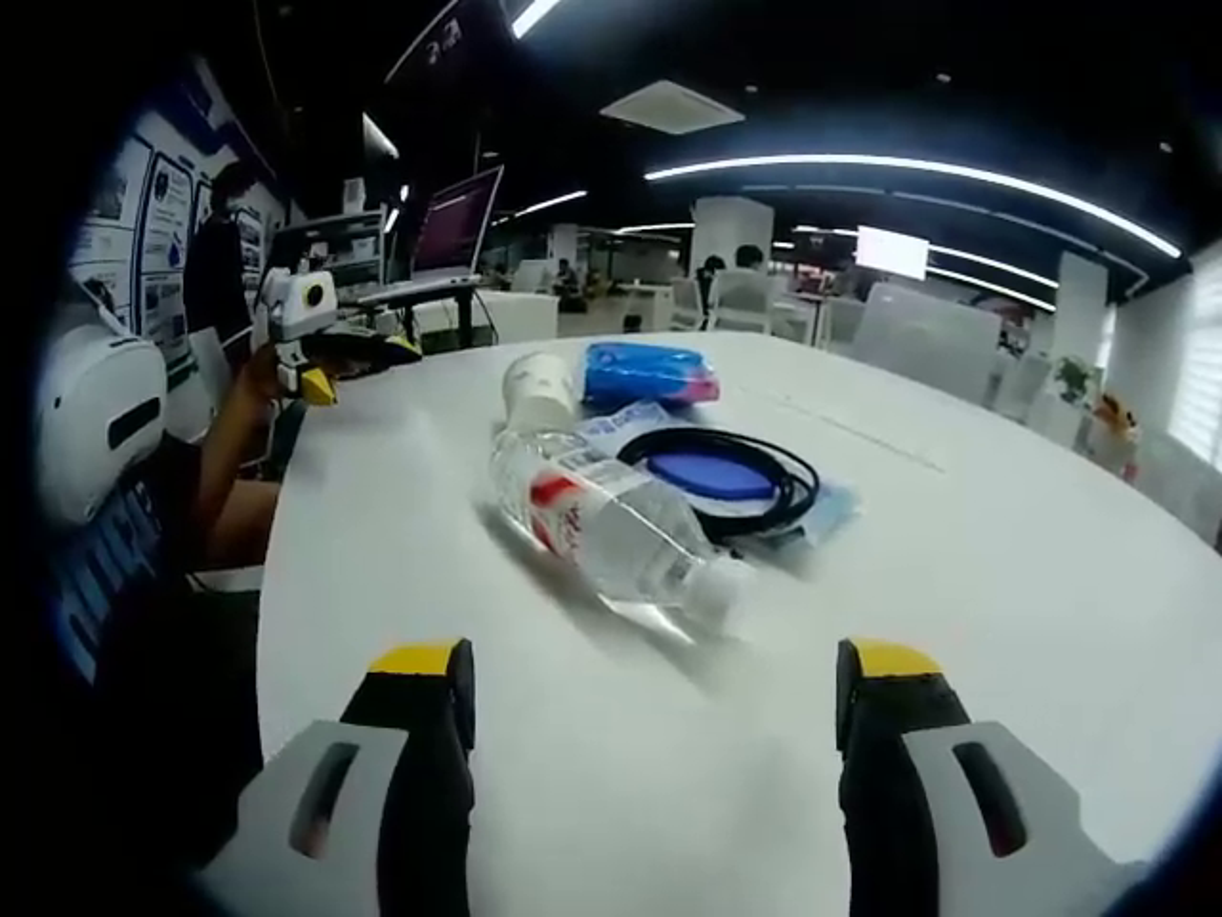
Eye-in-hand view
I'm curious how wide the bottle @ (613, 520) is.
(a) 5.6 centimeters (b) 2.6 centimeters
(a) 5.6 centimeters
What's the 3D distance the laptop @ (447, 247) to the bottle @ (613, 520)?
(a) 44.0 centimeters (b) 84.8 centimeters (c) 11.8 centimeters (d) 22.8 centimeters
(b) 84.8 centimeters
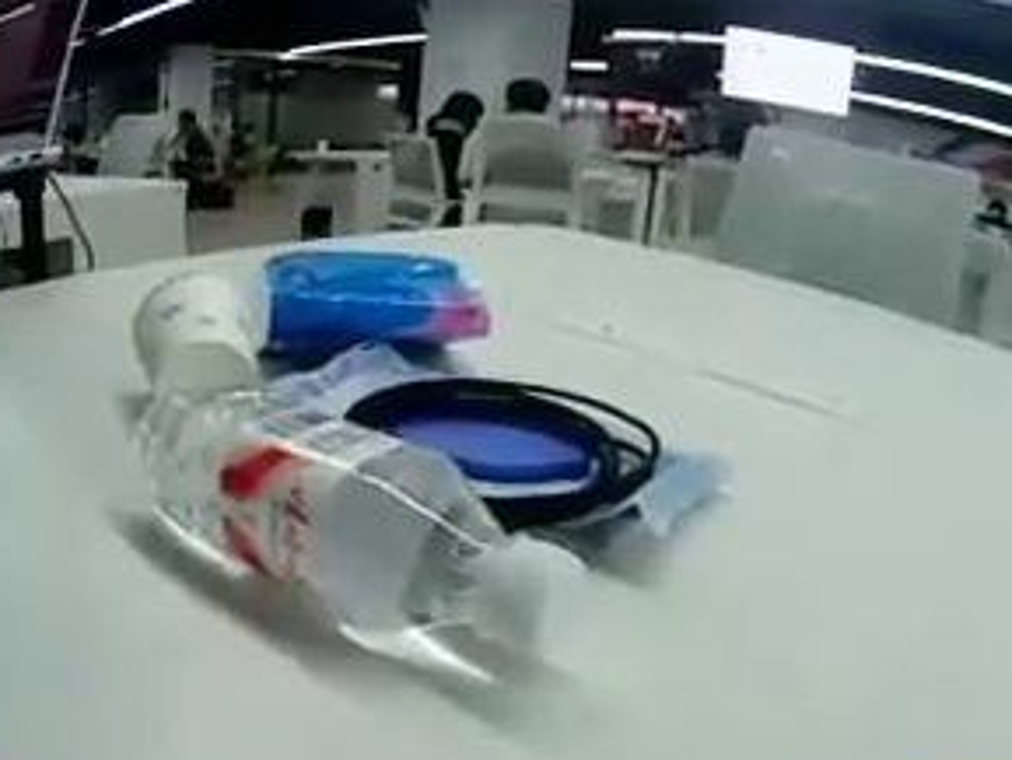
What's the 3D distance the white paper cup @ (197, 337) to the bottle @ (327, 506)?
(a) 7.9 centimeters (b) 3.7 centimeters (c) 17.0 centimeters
(c) 17.0 centimeters
